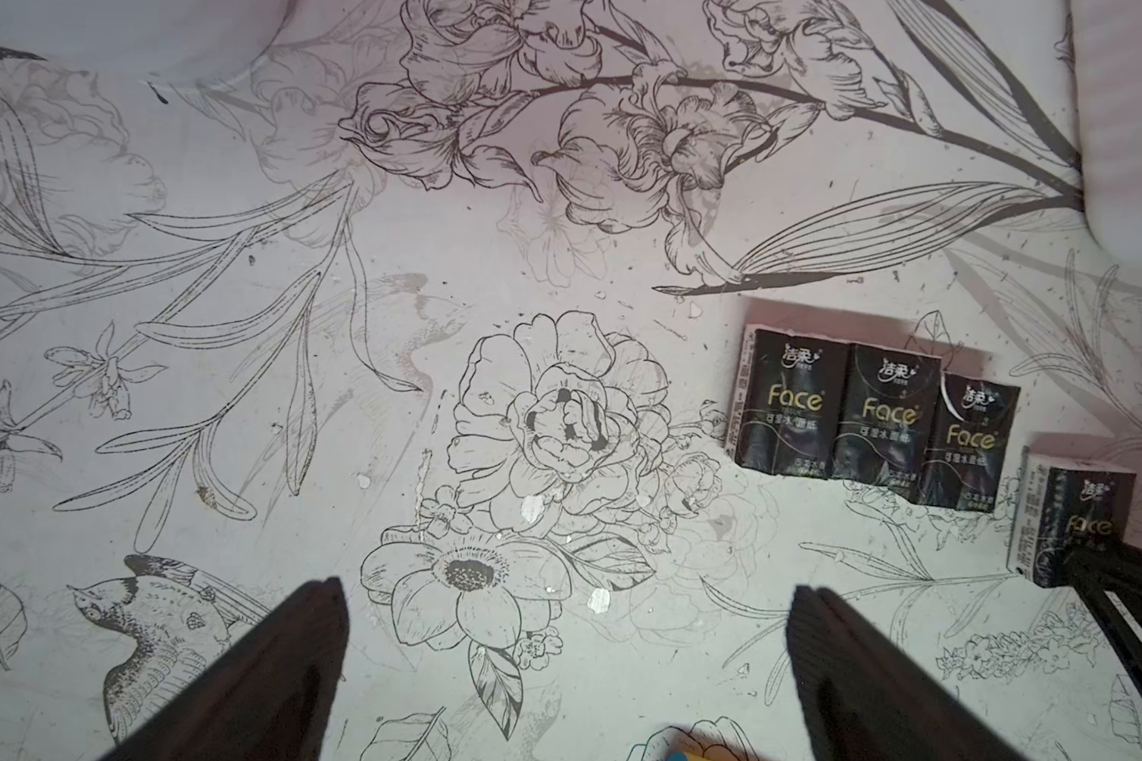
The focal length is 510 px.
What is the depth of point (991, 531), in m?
0.279
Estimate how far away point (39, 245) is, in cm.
21.1
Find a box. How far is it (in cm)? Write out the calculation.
Position in the image: (1076, 496)
Endpoints: (1057, 586), (1081, 461)
Size in pixels = sqrt((1081 - 1057)**2 + (586 - 461)**2) = 127 px
Actual size ~ 6.1 cm
Depth = focal length * actual size / size in pixels = 510 * 6.1 / 127 = 24.5 cm
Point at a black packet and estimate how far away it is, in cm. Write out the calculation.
Position in the image: (965, 442)
Endpoints: (954, 507), (981, 380)
Size in pixels = sqrt((981 - 954)**2 + (507 - 380)**2) = 130 px
Actual size ~ 6.0 cm
Depth = focal length * actual size / size in pixels = 510 * 6.0 / 130 = 23.5 cm
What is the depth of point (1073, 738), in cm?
29.5
